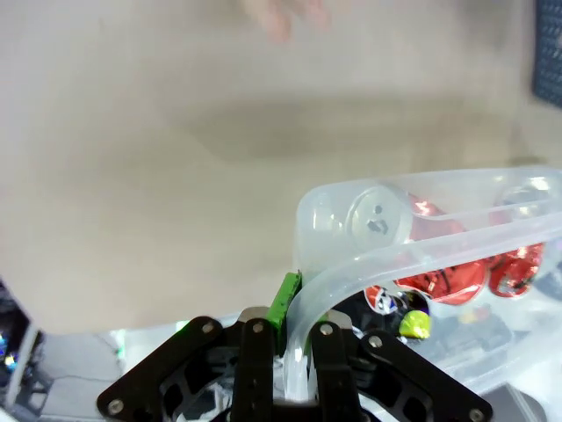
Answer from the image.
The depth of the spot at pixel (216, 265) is 43 cm.
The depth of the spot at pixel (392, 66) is 32 cm.
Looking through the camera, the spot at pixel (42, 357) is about 148 cm away.
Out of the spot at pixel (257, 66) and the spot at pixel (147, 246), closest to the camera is the spot at pixel (257, 66).
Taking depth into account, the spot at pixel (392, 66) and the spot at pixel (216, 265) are 34 cm apart.
